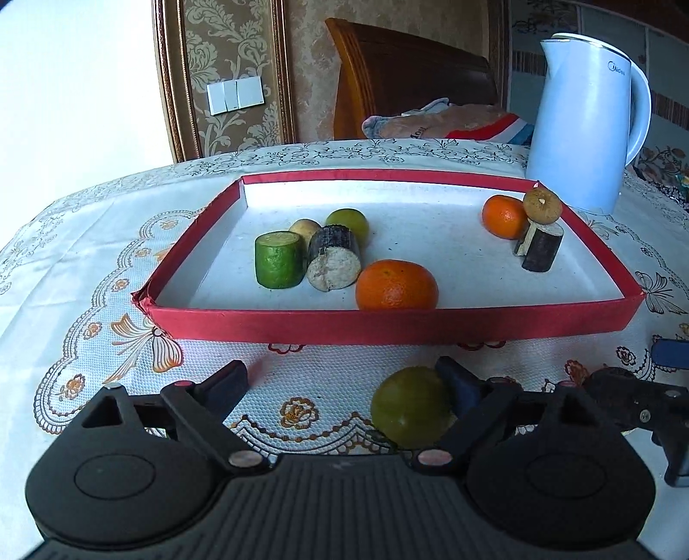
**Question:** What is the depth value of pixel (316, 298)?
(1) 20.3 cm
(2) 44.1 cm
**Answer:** (1) 20.3 cm

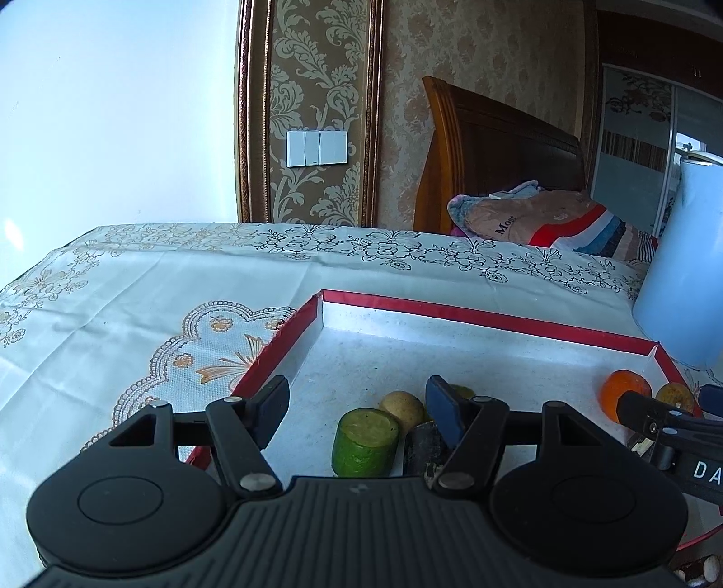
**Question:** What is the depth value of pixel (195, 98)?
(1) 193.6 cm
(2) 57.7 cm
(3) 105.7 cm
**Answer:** (2) 57.7 cm

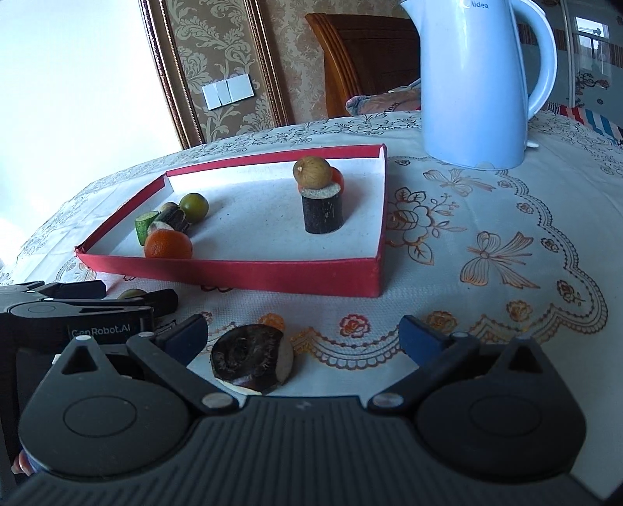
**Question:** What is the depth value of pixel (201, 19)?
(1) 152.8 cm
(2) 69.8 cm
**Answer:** (2) 69.8 cm

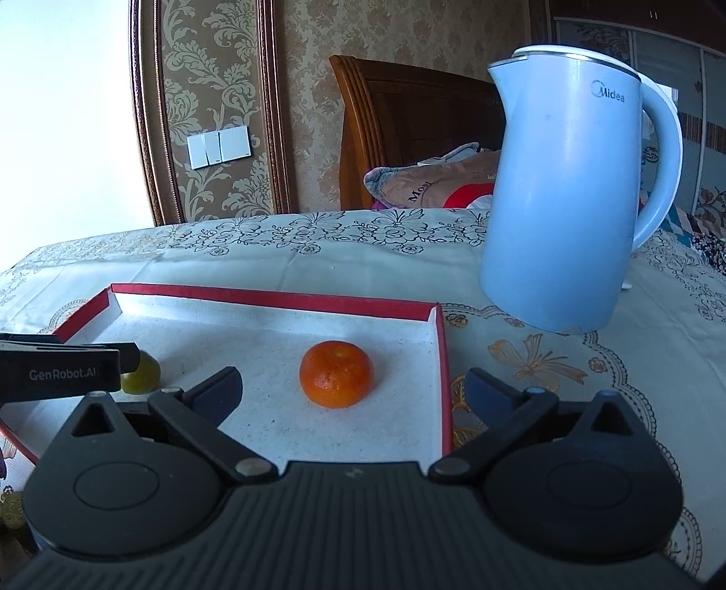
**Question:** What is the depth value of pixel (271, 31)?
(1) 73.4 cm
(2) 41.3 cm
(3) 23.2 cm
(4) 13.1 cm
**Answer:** (1) 73.4 cm

